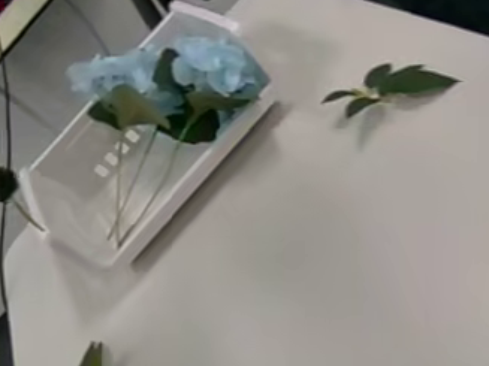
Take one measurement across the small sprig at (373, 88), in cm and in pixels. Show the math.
Physical size ≈ 13.1 cm
Endpoints: (323, 102), (434, 72)
Apparent size = √((434 − 323)² + (102 − 72)²) = 115 px
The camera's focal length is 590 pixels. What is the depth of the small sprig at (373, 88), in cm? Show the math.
Distance = focal length × physical size ÷ apparent size = 590 × 13.1 ÷ 115 = 67.2 cm
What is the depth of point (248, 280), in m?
0.642
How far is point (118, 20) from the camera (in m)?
2.198
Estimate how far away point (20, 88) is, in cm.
211.8
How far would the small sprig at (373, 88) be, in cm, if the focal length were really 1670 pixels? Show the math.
Distance = focal length × physical size ÷ apparent size = 1670 × 13.1 ÷ 115 = 190.2 cm
